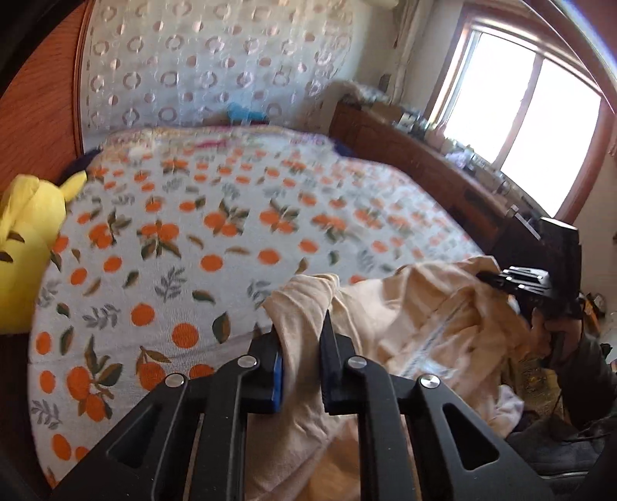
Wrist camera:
depth reading for the point at (x=248, y=283) = 19.8 centimetres
straight-line distance the point at (x=330, y=215) to the point at (x=286, y=250) = 9.7 centimetres
farther from lens, the point at (x=286, y=250) or the point at (x=484, y=238) = the point at (x=484, y=238)
d_depth(the point at (x=454, y=177), the point at (x=330, y=215)) = 89.9 centimetres
viewer distance to the point at (x=320, y=356) = 9.2 centimetres
